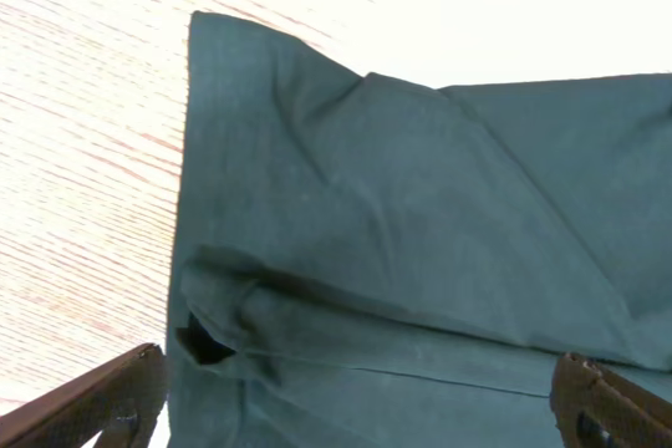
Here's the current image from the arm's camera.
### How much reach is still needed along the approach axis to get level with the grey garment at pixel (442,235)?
14.9 cm

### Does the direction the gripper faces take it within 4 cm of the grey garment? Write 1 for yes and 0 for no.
0

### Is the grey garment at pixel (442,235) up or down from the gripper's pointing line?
down

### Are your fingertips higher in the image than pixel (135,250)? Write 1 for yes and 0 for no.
0

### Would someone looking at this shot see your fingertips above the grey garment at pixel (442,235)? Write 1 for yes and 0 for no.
0

